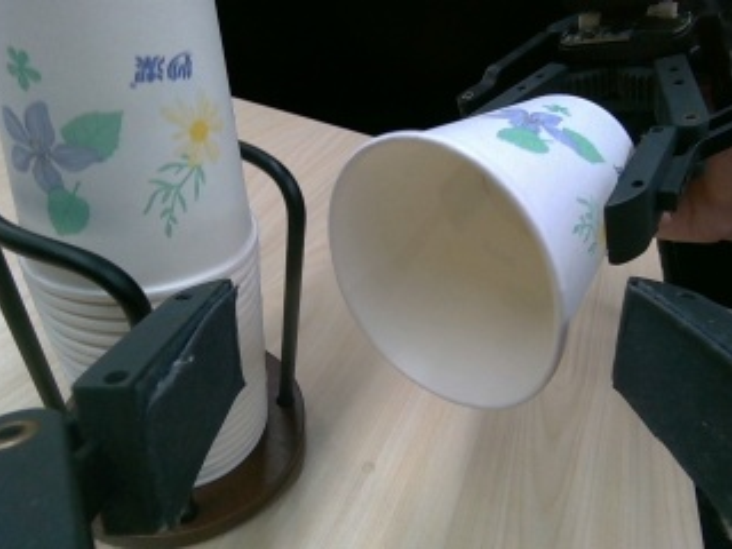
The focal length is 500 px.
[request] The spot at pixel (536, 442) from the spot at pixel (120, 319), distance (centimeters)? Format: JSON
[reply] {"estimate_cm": 20.7}
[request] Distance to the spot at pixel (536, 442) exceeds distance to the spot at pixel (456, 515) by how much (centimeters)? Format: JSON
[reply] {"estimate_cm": 3.8}
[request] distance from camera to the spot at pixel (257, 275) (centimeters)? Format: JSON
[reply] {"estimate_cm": 17.7}
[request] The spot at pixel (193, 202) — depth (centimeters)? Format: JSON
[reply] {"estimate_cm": 13.8}
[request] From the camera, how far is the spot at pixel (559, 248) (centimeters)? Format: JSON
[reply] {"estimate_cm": 9.9}
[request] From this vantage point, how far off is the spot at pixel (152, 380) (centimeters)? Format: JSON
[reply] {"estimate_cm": 6.6}
